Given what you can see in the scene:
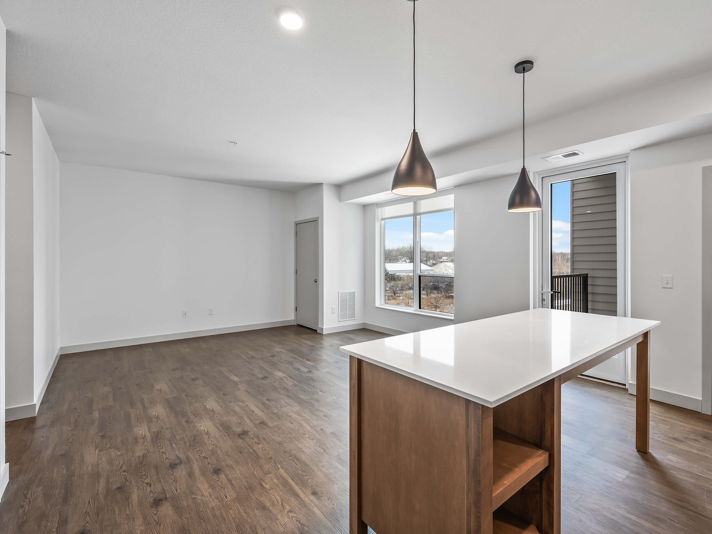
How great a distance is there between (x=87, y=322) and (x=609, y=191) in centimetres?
690

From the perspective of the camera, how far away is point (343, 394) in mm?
3411

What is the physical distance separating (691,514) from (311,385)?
293 cm

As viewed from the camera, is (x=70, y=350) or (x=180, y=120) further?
(x=70, y=350)

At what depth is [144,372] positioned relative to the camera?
4.20 meters

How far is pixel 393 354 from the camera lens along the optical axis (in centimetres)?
157

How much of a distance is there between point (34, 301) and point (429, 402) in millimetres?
3482

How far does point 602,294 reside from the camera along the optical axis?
11.7 feet

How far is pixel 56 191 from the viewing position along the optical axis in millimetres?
4702

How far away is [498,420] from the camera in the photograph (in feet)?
5.48

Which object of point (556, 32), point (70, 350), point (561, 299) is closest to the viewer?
point (556, 32)

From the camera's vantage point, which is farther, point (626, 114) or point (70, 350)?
point (70, 350)

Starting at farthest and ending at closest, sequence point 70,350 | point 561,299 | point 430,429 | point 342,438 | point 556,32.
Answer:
point 70,350 → point 561,299 → point 342,438 → point 556,32 → point 430,429

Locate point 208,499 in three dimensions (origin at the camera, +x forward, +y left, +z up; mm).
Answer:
(1950, 799, -1270)

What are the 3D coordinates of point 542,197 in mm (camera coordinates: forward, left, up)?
(4006, -2194, 819)

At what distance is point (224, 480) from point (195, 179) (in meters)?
5.16

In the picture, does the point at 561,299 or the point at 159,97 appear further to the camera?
the point at 561,299

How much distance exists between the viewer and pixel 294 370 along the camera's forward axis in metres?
4.16

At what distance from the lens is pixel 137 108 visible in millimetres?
3214

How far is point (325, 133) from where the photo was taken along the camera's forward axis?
374cm

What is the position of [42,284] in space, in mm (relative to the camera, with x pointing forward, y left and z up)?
(3484, 2992, -165)

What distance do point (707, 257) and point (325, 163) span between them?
164 inches

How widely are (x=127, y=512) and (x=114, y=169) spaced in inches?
200
